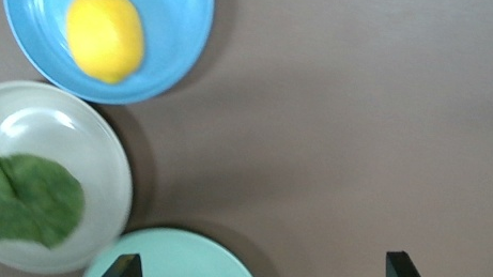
how far left-right is the lemon relative to the hand
I need it in metres. -> 0.143 metres left.
is the crinkled green leaf on the gripper's right side
Write 1 for yes and 0 for no. -> 0
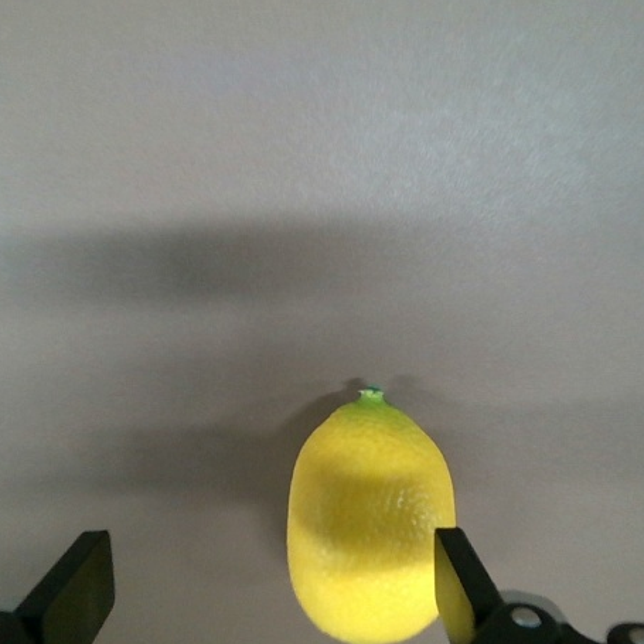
how far left-right is the lemon relative to the hand
I need it in metres. -> 0.030 metres right.
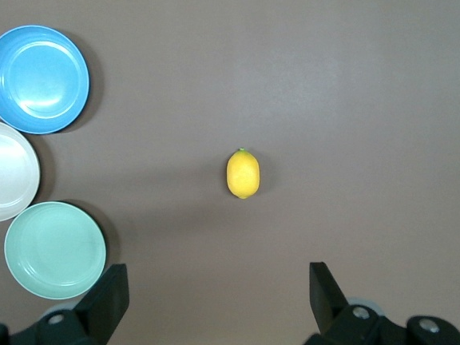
how far left-right is the lemon relative to the hand
I need it in metres. -> 0.019 metres right.
